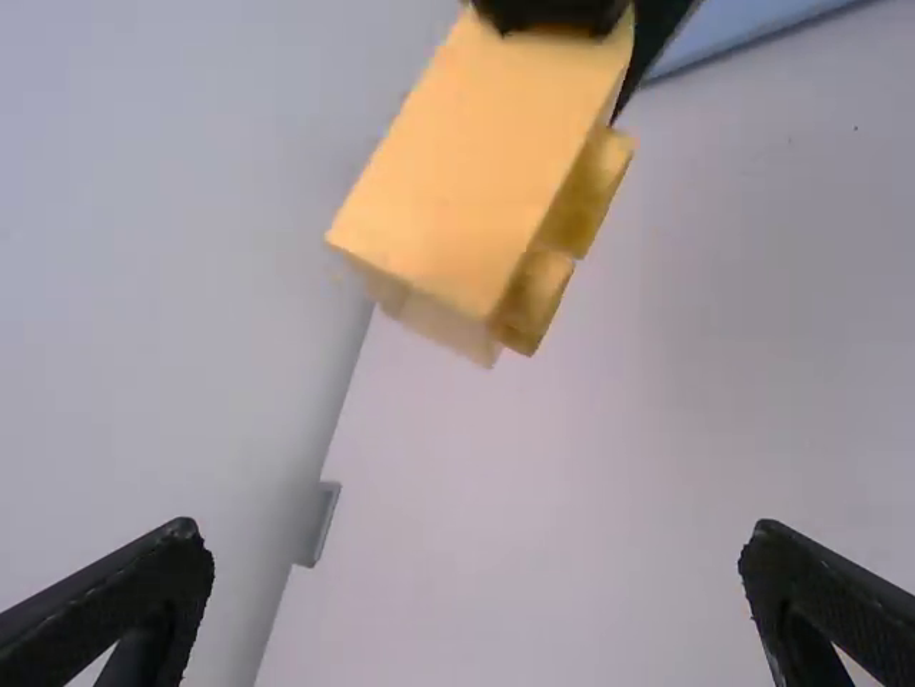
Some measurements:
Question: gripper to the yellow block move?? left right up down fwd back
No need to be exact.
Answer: 0.00 meters to the right, 0.06 meters up and 0.01 meters back

